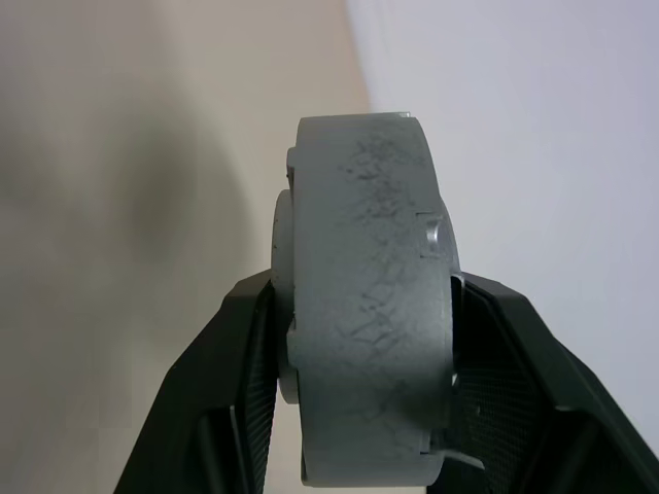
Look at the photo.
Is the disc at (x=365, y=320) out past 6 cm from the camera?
Yes

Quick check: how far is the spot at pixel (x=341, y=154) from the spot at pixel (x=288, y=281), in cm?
2.9

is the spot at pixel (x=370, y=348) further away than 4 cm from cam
Yes

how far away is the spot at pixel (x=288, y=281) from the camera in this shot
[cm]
8.1

